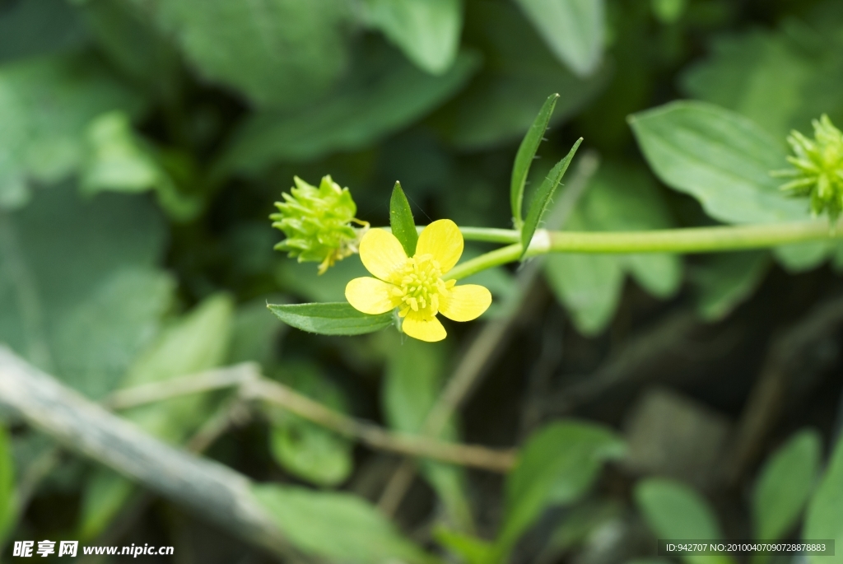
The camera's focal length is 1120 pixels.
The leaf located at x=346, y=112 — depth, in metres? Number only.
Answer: 0.170
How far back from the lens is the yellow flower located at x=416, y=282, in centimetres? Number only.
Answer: 10.4
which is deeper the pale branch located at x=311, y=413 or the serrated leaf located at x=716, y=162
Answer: pale branch
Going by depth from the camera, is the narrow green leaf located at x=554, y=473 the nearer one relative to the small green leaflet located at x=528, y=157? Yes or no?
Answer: no
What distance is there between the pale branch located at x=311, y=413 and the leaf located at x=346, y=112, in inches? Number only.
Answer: 1.8
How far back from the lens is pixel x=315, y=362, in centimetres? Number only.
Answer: 17.7
